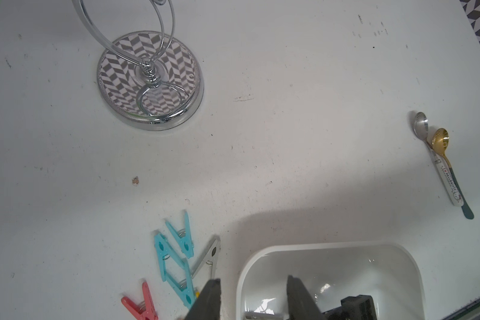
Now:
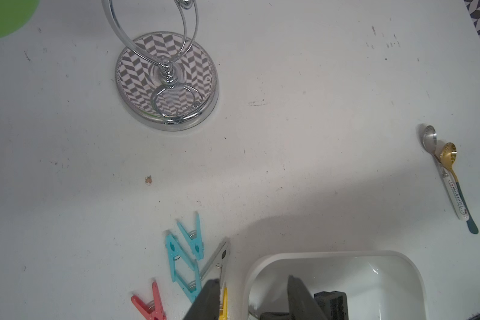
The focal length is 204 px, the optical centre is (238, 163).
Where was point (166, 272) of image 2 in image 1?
[156, 272]
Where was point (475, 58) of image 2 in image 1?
[466, 44]
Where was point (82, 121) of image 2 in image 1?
[66, 125]
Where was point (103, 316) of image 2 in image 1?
[94, 319]
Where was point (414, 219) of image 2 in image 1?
[407, 207]
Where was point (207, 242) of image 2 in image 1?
[196, 240]
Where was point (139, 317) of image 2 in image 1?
[130, 318]
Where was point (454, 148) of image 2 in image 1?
[446, 133]
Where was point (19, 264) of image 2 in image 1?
[6, 271]
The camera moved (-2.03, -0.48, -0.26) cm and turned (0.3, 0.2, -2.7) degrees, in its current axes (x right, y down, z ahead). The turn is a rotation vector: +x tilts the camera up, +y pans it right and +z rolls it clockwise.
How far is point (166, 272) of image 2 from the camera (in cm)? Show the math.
In image 1: (156, 272)
Lens distortion: small, but non-square pixels can throw off triangulation
Estimated depth ≈ 27.4 cm
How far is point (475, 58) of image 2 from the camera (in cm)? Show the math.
In image 1: (466, 44)
Lens distortion: small, but non-square pixels can throw off triangulation
Estimated depth ≈ 50.4 cm
